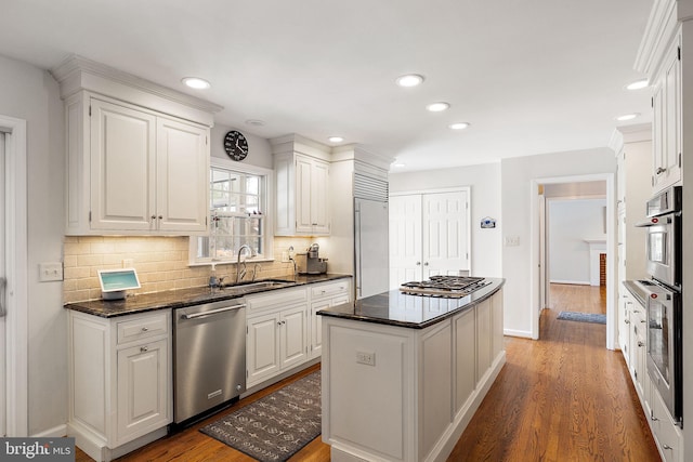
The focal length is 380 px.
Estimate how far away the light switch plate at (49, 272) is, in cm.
247.4
